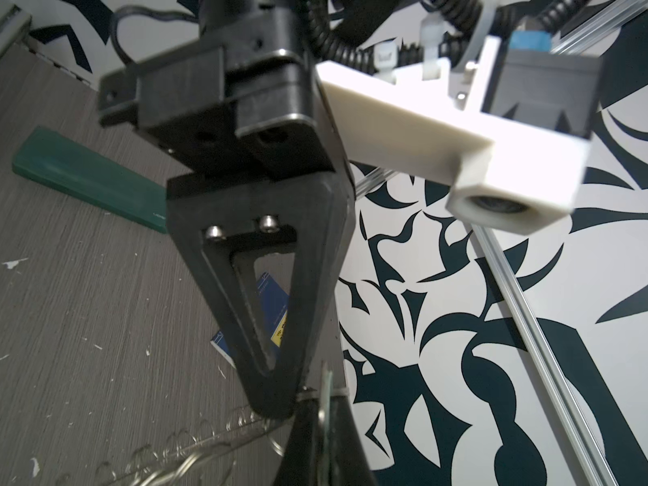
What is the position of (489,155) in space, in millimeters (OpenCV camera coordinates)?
(49, -24, 82)

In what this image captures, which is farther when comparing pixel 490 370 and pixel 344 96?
pixel 490 370

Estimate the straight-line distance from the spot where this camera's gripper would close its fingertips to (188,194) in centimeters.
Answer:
8.4

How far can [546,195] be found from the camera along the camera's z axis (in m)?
0.08

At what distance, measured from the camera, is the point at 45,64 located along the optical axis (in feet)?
1.43

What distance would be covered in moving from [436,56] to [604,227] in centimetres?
56.7

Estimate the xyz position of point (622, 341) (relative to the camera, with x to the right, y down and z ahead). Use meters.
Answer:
(0.452, 0.140, 0.412)

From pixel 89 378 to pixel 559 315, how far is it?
0.70 metres

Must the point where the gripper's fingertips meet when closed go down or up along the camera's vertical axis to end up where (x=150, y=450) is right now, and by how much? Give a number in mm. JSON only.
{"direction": "down", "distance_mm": 193}

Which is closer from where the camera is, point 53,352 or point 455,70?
point 455,70

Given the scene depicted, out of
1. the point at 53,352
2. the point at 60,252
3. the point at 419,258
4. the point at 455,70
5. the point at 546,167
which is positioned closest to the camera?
the point at 546,167

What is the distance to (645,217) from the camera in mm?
435

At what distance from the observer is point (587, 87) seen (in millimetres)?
78

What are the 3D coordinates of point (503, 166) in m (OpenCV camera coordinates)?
(0.052, -0.021, 0.080)

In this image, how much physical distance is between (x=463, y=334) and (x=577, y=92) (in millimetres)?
573

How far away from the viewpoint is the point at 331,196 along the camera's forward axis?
0.09 m

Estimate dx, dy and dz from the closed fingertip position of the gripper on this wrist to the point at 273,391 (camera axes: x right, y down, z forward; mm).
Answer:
(-17, -2, 2)

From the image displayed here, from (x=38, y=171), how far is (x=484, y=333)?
757 mm

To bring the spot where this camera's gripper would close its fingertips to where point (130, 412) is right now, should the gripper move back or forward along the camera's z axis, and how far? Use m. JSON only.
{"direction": "forward", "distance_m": 0.245}

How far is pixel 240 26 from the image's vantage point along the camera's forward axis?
7.2 centimetres

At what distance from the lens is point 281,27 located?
69mm

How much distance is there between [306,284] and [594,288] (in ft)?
1.90

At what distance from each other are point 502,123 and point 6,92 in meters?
0.60

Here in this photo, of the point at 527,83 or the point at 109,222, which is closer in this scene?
the point at 527,83

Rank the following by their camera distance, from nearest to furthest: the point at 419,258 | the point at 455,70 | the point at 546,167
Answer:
the point at 546,167 → the point at 455,70 → the point at 419,258

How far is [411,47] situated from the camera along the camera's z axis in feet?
0.35

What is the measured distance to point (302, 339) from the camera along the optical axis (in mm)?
94
